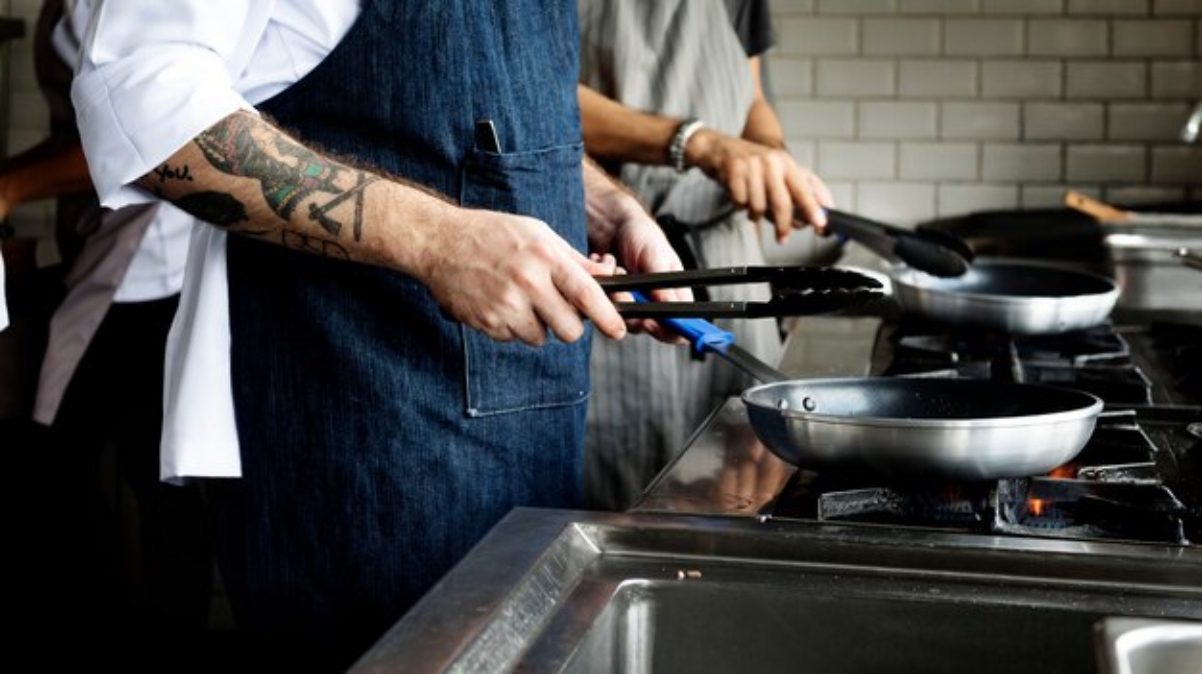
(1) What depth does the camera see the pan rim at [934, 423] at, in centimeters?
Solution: 156.1 cm.
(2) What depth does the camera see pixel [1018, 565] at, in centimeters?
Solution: 149.8 cm.
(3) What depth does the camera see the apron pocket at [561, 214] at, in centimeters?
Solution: 191.0 cm.
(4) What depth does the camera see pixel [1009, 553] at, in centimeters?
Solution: 150.5 cm.
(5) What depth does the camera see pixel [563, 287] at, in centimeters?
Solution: 162.0 cm.
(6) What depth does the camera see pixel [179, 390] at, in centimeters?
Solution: 187.4 cm.
